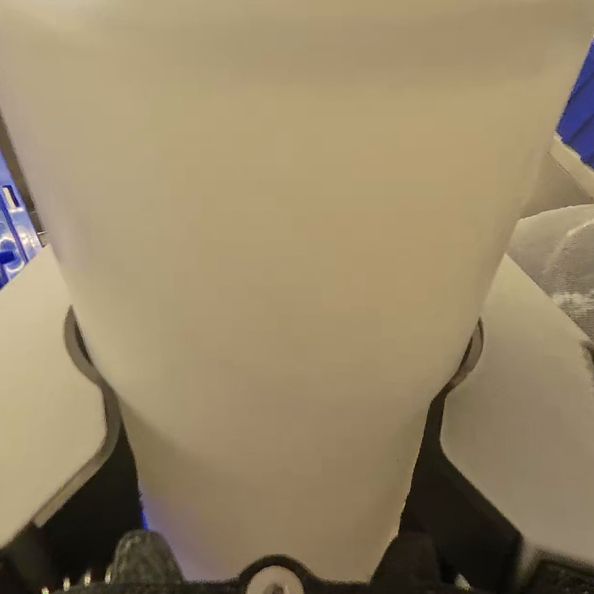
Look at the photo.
Q1. How far is pixel (177,181) from me, looking through this camera? Reply in plain English.
A1. It's about 1.7 inches away.

Q2. What's the camera depth reading for pixel (485,290)? Reply in plain English.
A2. It's roughly 2.8 inches from the lens.

Q3. For this image, determine the depth of pixel (147,383). Reply in plain English.
A3. That's 2.6 inches.

Q4. I want to know how far pixel (15,520) is from the camera. Reply in plain English.
A4. I'd estimate 2.5 inches.

